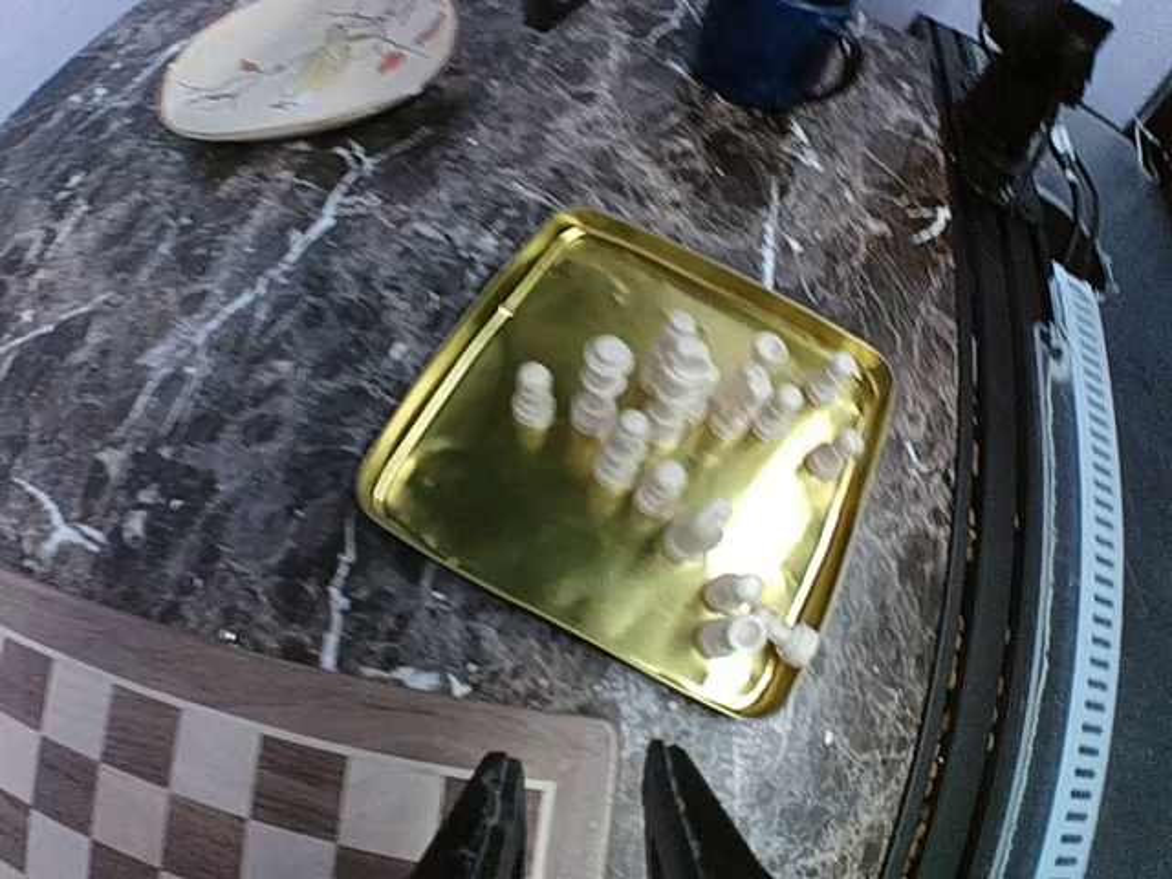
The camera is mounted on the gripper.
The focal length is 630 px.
the painted oval plate @ 286,68 vs the gold tray @ 502,502, which is further away
=> The painted oval plate.
9 inches of clearance, enough for the gold tray @ 502,502? Reply YES or NO.
=> YES.
Work out how far the painted oval plate @ 286,68 is from the gold tray @ 502,502.
=> 12.4 inches.
